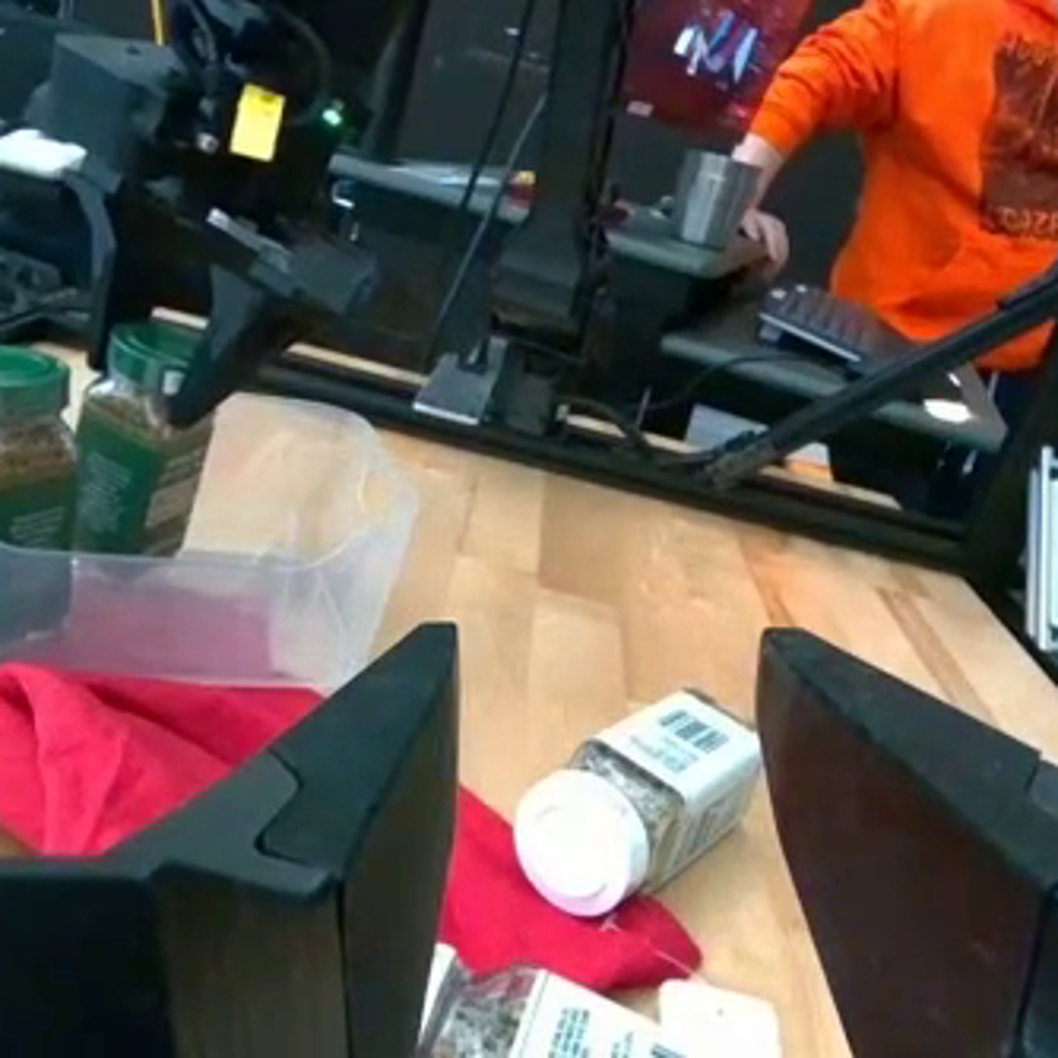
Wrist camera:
Input: How wide is the white cap, for grasping purposes (inches)?
Output: Best guess: 1.8 inches.
